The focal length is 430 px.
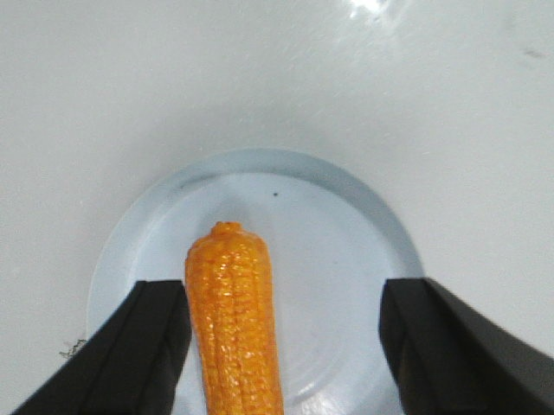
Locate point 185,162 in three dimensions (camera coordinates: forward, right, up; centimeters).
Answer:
(24.5, -5.1, 2.0)

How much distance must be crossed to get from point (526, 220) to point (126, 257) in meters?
0.228

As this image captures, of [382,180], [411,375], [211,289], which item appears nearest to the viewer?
[411,375]

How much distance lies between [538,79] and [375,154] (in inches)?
4.02

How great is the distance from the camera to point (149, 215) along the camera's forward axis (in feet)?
0.798

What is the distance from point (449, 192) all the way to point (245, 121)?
0.123 metres

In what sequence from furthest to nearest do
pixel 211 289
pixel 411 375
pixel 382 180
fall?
pixel 382 180
pixel 211 289
pixel 411 375

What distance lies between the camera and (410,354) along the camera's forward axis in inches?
3.50

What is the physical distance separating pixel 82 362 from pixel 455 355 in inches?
2.81

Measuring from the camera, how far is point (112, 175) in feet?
0.806

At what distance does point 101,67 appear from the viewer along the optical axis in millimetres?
246

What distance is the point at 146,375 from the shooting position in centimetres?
7.8

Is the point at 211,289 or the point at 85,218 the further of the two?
the point at 85,218

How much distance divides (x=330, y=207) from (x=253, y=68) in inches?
3.60

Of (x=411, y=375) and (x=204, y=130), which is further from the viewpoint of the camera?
(x=204, y=130)

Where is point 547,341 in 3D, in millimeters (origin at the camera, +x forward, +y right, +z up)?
(243, 154, -81)

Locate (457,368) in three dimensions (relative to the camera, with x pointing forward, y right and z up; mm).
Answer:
(81, 34, -32)

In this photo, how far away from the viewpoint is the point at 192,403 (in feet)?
0.791

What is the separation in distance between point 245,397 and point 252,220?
3.59 inches

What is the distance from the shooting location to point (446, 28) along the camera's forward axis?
0.804 feet

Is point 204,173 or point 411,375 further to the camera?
point 204,173

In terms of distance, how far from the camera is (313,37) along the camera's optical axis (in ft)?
0.804

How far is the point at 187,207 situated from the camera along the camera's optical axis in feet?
0.803
